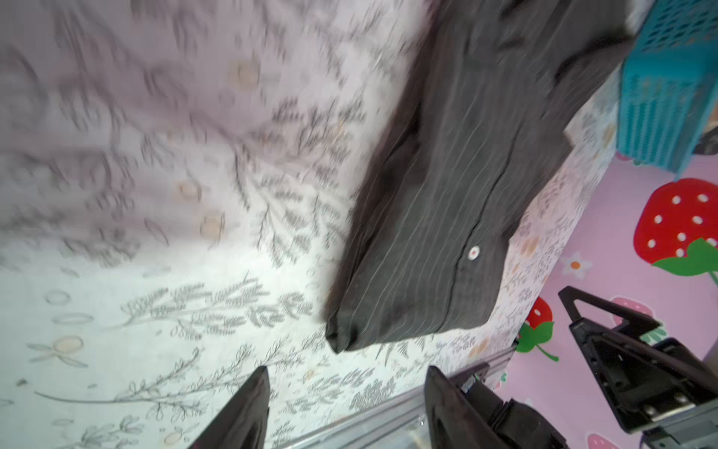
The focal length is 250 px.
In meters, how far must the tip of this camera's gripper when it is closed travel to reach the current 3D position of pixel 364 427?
0.277

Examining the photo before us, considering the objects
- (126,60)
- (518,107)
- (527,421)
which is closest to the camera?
(126,60)

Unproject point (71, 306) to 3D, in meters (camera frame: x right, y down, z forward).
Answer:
(-0.116, 0.028, 0.104)

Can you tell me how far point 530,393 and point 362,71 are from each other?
33.15 inches

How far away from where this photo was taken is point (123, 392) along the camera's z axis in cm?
12.9

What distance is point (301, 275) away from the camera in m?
0.169

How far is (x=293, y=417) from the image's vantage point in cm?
22.1

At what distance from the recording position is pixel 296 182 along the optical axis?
0.142m

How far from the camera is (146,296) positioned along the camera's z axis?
0.119 m

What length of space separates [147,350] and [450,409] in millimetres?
144

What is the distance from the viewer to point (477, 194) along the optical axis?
0.640 ft

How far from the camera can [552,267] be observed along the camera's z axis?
0.602 meters

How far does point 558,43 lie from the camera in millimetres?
207

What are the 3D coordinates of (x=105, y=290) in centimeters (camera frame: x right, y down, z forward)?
(-10.7, 2.3, 10.9)

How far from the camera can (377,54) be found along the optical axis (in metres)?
0.142

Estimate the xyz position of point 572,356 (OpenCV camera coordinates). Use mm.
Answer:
(536, 273, 602)

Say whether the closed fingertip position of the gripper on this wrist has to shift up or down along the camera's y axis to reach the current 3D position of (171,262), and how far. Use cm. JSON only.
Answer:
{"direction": "up", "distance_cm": 3.8}

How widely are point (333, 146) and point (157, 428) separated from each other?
18.6 cm

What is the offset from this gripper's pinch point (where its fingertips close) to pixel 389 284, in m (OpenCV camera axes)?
(0.028, -0.018, 0.079)

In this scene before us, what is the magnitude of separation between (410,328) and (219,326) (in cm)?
13.8

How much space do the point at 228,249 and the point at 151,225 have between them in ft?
0.112

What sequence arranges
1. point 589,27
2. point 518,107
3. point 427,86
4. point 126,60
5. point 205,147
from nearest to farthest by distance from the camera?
point 126,60 → point 205,147 → point 427,86 → point 518,107 → point 589,27

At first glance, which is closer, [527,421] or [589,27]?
[589,27]

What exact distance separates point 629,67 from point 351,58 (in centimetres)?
49.1

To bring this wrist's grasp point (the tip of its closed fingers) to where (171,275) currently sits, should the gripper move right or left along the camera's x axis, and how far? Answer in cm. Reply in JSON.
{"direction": "left", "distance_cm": 8.6}

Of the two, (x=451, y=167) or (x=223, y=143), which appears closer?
(x=223, y=143)

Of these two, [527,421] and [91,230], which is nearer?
[91,230]
